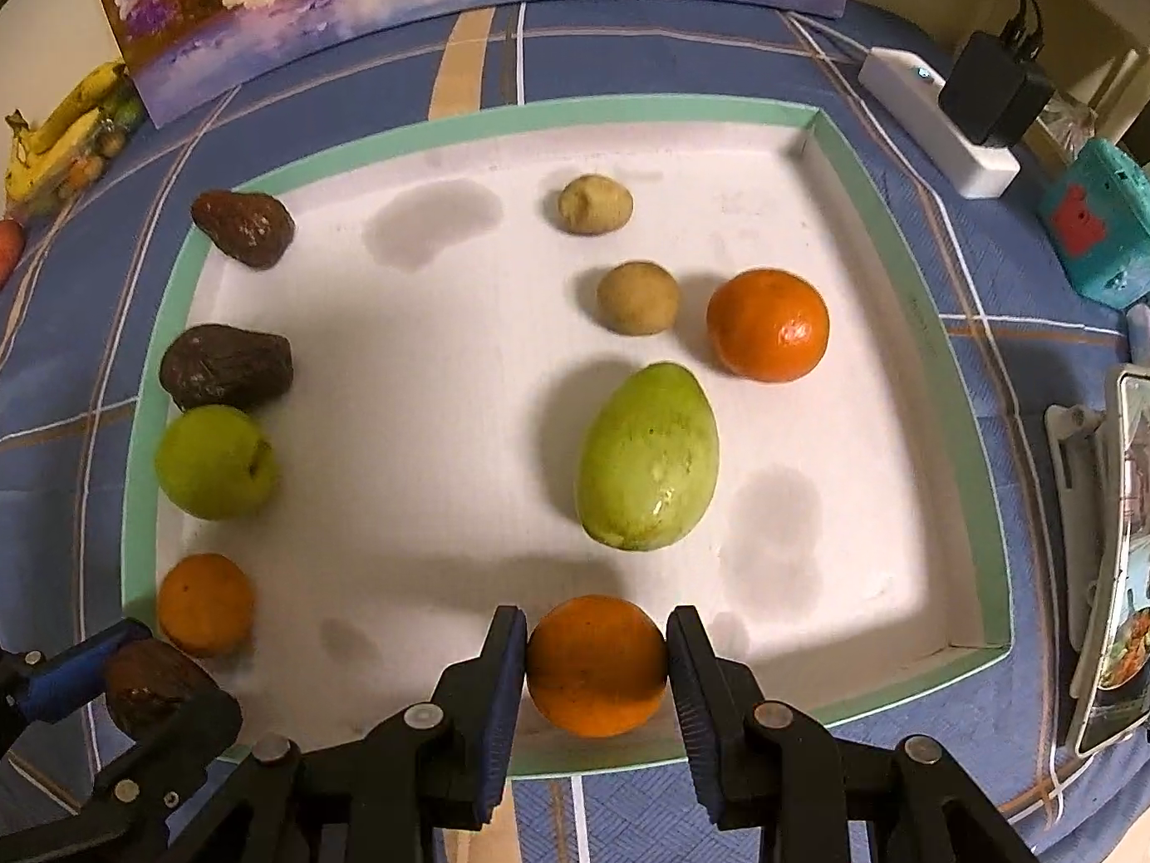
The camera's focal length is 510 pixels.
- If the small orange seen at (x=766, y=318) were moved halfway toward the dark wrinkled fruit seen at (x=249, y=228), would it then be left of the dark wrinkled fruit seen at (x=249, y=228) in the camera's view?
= no
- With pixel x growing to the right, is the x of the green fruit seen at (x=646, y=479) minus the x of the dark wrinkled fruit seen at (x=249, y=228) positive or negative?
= positive
